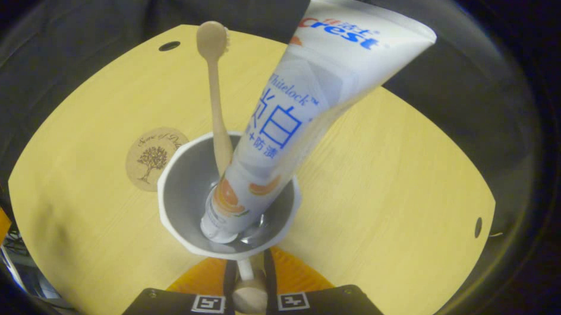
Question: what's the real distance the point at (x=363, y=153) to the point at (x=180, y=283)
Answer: The distance from the point at (x=363, y=153) to the point at (x=180, y=283) is 24.7 cm.

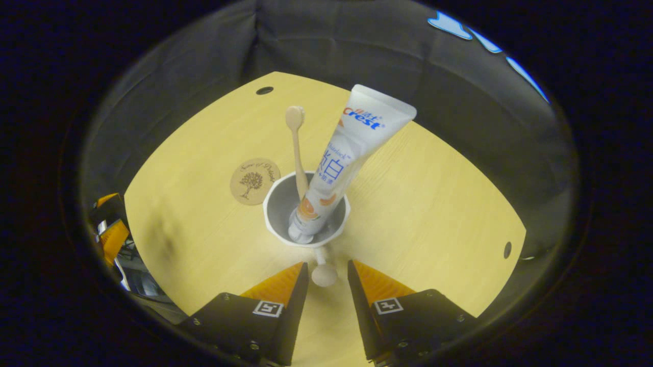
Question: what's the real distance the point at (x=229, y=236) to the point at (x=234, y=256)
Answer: The distance from the point at (x=229, y=236) to the point at (x=234, y=256) is 3.5 cm.

